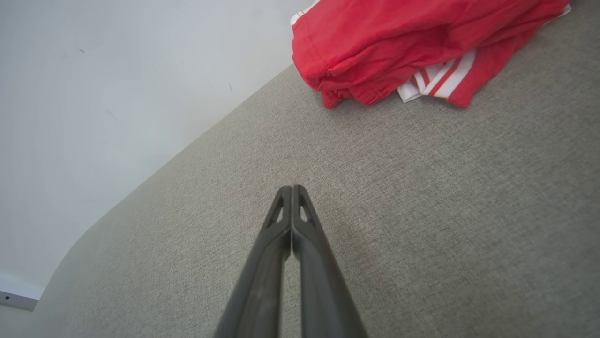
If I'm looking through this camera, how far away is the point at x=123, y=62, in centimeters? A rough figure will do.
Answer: About 47 cm.
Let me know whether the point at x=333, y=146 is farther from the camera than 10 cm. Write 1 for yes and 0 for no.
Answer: 1
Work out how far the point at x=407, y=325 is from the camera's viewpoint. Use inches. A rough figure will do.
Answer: About 4 in.
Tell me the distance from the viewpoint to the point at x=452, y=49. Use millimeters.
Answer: About 136 mm.
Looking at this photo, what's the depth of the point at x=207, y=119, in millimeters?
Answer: About 572 mm.
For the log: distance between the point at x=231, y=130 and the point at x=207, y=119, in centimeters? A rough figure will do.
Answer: About 30 cm.
